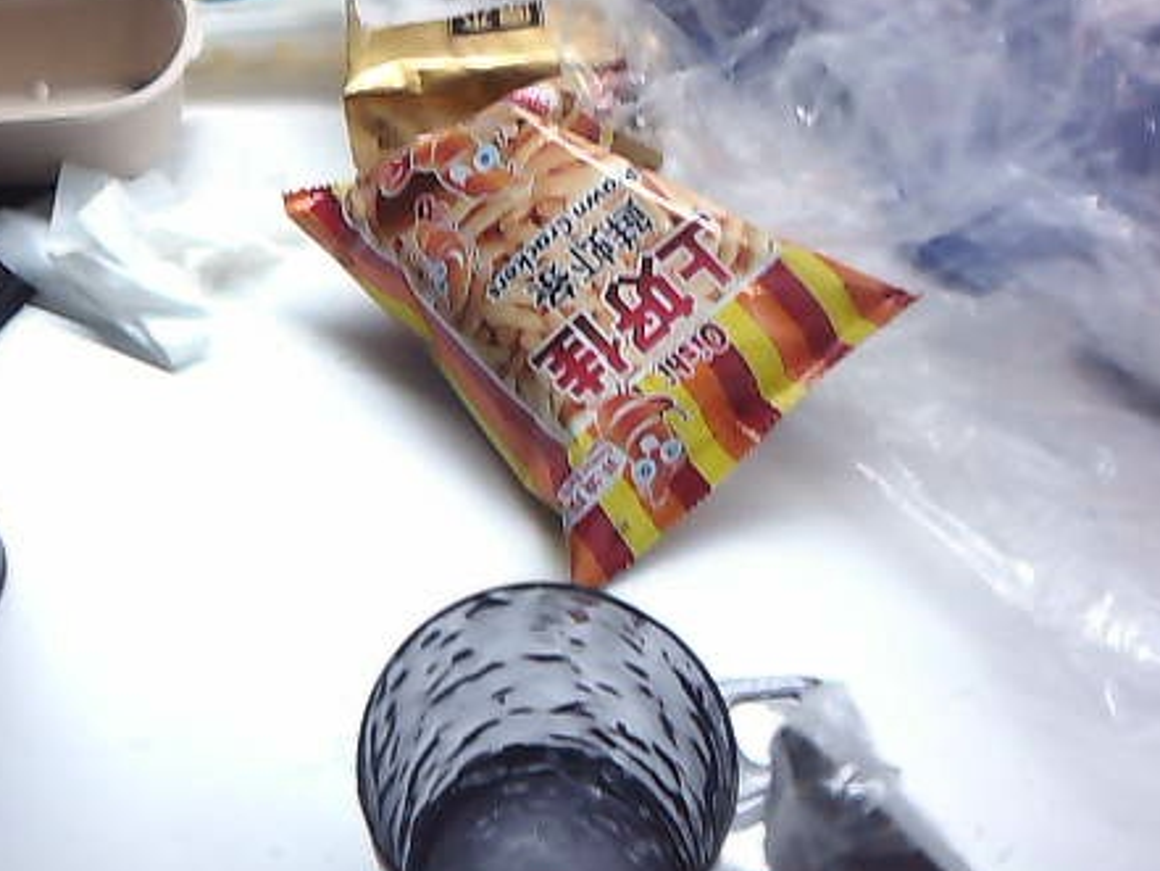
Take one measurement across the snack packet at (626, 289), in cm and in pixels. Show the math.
Actual size ~ 14.1 cm
Opposite edges: (487, 110), (751, 448)
Size in the image = sqrt((751 - 487)**2 + (448 - 110)**2) = 429 px
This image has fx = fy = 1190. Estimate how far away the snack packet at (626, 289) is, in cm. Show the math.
Depth = focal length * actual size / size in the image = 1190 * 14.1 / 429 = 39.1 cm
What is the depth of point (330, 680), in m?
0.361
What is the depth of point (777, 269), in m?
0.389
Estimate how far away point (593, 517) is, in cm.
36.6
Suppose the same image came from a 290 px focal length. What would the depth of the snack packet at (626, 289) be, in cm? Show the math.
Depth = focal length * actual size / size in the image = 290 * 14.1 / 429 = 9.5 cm
